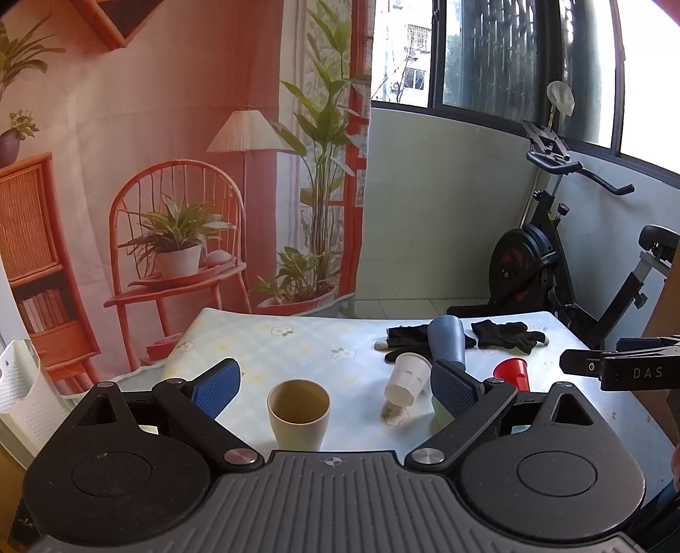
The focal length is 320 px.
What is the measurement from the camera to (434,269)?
1652 millimetres

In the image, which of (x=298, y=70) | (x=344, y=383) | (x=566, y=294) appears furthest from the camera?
(x=566, y=294)

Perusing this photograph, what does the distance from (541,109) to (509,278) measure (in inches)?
40.98

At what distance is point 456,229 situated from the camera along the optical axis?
1.550 m

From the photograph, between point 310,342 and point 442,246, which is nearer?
point 310,342

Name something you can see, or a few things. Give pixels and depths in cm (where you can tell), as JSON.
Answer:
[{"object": "white basket", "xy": [21, 391]}, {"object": "beige cup", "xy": [298, 414], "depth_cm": 36.6}]

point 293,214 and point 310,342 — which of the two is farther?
point 293,214

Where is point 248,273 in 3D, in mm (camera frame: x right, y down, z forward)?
(-283, -48, 1009)

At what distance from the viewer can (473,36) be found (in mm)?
1201

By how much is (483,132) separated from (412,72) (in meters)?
0.456

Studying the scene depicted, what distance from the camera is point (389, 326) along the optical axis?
0.653m

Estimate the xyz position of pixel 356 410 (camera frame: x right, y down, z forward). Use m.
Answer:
(0.031, 0.183, 0.453)

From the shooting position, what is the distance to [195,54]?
0.592 m

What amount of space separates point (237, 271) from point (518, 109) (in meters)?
1.769

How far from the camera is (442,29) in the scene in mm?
1142

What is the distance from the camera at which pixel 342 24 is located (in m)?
0.790

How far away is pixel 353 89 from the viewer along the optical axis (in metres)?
0.941

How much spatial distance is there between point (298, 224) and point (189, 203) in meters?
0.386
